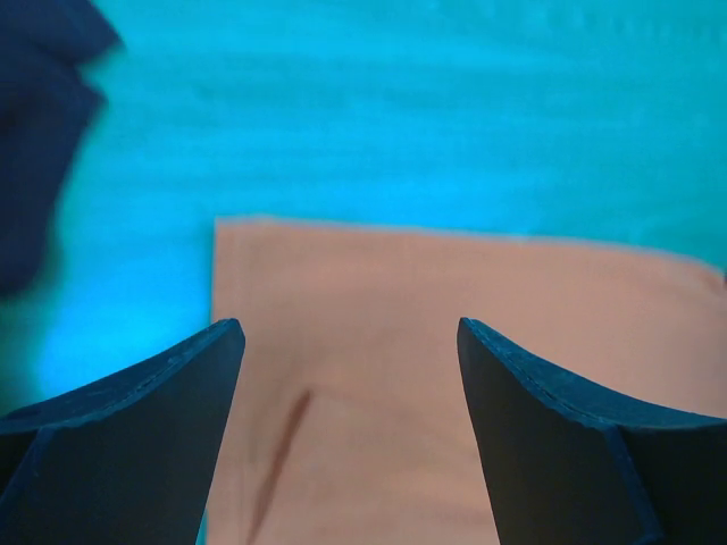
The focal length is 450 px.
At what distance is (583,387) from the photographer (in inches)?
3.42

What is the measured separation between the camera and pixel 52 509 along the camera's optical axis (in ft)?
0.204

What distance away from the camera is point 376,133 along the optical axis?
0.907 feet

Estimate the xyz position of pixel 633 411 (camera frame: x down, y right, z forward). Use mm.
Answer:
(21, 43, 71)

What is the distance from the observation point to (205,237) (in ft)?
0.780

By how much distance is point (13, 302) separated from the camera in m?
0.208

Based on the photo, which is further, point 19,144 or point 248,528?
point 248,528

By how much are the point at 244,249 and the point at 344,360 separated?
0.083 m

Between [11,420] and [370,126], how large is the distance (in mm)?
245

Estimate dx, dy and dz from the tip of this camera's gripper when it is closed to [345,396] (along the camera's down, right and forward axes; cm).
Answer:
(4.9, -0.6, 9.8)

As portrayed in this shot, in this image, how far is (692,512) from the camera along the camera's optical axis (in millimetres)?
48

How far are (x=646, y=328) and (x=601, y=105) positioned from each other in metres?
0.171

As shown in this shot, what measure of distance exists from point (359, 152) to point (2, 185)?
0.178m

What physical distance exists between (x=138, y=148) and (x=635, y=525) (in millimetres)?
257

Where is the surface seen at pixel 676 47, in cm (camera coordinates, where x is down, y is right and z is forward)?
(-19.5, 26.1, 37.0)

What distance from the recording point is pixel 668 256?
0.335m

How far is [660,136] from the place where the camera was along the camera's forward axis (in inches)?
13.79

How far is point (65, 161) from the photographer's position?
216mm

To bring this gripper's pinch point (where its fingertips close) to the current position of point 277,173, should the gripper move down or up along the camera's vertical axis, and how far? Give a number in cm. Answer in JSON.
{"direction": "up", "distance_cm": 7.7}

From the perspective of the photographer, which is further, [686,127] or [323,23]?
[686,127]

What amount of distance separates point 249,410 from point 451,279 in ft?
0.462

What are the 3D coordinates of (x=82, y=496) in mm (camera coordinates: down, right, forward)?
(33, -43, 66)

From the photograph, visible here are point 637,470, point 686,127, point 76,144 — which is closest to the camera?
point 637,470

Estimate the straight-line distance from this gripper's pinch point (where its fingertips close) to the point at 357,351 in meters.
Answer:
0.107

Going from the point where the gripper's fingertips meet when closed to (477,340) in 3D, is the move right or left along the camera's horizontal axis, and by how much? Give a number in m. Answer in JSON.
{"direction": "right", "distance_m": 0.037}

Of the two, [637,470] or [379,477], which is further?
[379,477]

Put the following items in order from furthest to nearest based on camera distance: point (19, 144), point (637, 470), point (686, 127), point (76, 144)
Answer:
1. point (686, 127)
2. point (76, 144)
3. point (19, 144)
4. point (637, 470)
